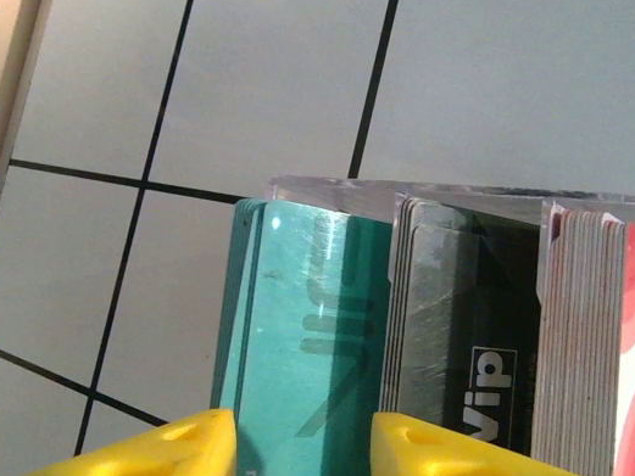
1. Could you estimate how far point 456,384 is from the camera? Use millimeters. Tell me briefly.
113 mm from the camera.
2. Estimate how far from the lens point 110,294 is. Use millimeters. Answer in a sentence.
Its depth is about 219 mm.
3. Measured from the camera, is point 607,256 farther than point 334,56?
Nope.
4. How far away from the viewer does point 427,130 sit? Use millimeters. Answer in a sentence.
I'd estimate 179 mm.
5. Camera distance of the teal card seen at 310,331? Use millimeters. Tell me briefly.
116 mm, roughly.
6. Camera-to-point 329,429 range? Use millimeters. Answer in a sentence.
It's roughly 114 mm from the lens.
